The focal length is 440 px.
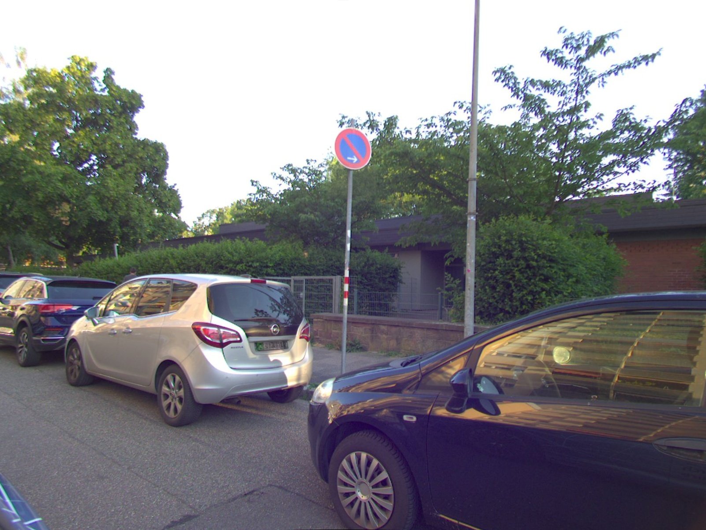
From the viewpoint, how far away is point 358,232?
17375 mm

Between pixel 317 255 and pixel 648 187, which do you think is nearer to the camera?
pixel 648 187

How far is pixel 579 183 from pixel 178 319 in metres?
8.49

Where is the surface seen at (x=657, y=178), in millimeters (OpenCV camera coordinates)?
(6921, -1907, 10138)

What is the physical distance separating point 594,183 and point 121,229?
21.0 metres

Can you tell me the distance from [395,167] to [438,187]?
1.65m

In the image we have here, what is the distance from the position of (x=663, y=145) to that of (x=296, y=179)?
11.2 metres

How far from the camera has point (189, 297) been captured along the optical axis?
459cm

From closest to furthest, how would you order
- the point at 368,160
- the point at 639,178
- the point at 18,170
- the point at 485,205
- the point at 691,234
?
the point at 368,160
the point at 639,178
the point at 485,205
the point at 691,234
the point at 18,170

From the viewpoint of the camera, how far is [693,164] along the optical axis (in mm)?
44407

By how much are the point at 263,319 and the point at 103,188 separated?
19.2 m

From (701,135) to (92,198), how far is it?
2183 centimetres

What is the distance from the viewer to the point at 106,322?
5.55 meters

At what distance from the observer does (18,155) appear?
65.1 ft

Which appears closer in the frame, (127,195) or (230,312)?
(230,312)

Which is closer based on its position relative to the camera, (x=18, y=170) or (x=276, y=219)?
(x=276, y=219)

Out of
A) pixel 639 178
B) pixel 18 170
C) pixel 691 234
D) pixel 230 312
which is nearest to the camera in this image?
pixel 230 312

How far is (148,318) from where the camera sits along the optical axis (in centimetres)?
497

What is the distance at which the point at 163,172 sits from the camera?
78.6ft

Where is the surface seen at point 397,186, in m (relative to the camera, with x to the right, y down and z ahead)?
(1.17, -2.03, 11.70)

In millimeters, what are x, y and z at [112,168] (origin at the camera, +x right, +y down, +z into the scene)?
(-13552, -5281, 24542)

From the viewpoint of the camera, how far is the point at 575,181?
11127 millimetres

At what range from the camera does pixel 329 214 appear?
52.2 feet
